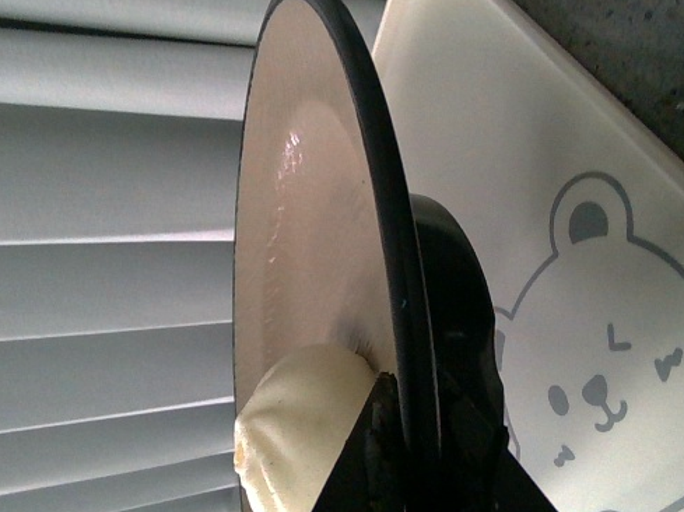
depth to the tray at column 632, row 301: 16 centimetres
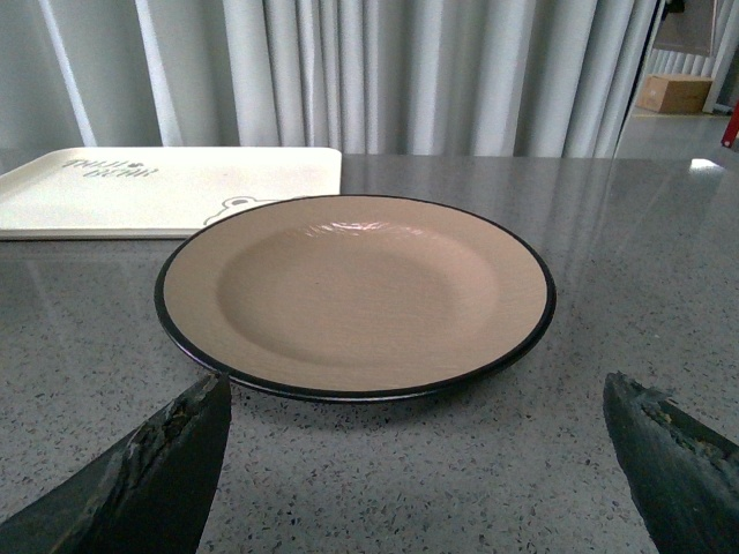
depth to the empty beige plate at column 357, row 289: 31 centimetres
